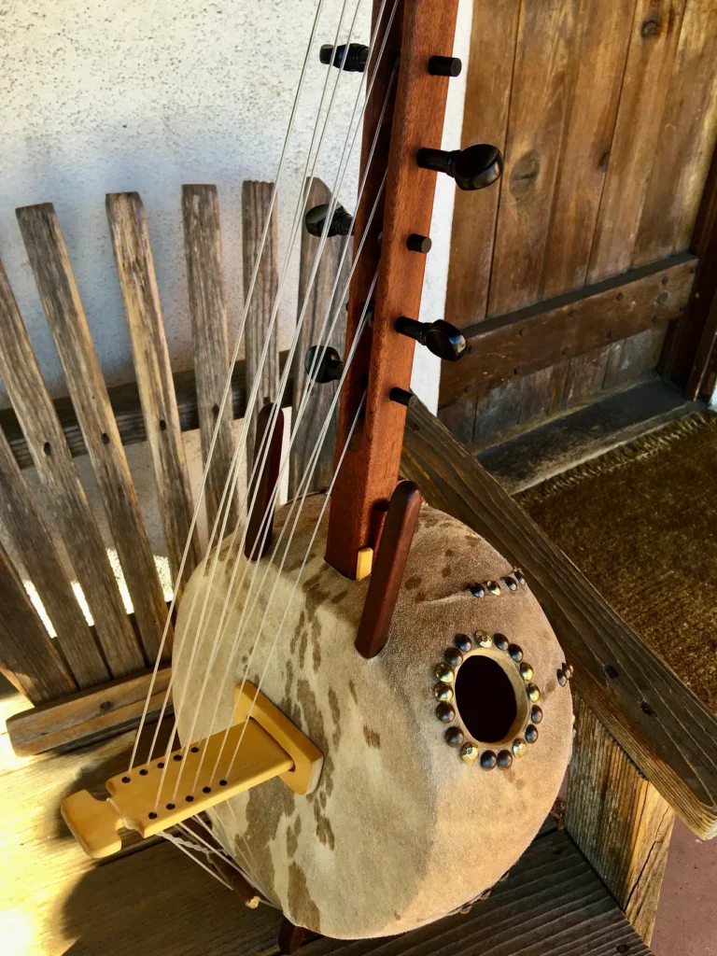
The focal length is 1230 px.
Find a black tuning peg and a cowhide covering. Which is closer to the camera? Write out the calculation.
Black tuning peg: at (466, 164), depth ≈ 66.5 cm
Cowhide covering: at (372, 732), depth ≈ 81.3 cm
Depths: 66.5 < 81.3
Answer: black tuning peg
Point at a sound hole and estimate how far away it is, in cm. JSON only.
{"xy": [485, 699], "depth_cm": 86.5}
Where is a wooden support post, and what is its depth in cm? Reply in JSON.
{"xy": [619, 821], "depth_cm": 100.5}
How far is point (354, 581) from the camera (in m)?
0.845
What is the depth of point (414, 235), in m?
0.718
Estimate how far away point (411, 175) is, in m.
0.701
